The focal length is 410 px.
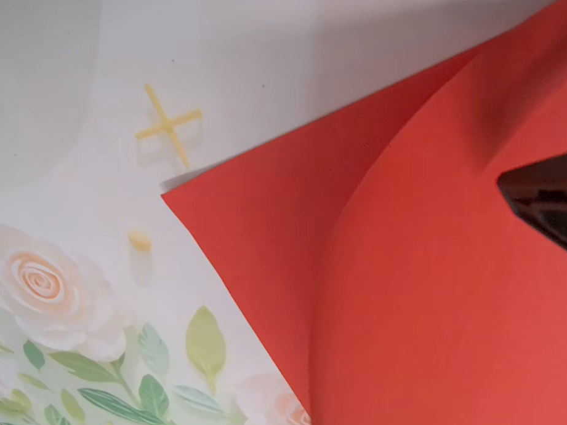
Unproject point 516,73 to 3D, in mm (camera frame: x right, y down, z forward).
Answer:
(73, -40, 128)

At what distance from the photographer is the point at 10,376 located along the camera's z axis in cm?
32.2

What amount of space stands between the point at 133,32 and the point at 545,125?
5.78 inches

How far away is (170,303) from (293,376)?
78 mm

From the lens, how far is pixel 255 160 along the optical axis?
17.3 cm

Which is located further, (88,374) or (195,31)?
(88,374)

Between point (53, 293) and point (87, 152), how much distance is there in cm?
10.3

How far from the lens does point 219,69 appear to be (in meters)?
0.16

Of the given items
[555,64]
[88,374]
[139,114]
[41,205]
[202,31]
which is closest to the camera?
[555,64]

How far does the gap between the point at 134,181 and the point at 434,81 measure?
134mm

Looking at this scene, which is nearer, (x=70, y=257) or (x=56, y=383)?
(x=70, y=257)

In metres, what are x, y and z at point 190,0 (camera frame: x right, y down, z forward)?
(-0.031, -0.067, 0.154)

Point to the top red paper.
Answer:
[479,317]

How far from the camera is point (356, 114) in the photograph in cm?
15.2

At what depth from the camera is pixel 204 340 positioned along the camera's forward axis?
0.782 ft

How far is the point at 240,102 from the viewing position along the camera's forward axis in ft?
0.54

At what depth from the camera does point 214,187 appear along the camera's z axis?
0.18 m

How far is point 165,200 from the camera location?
197 millimetres
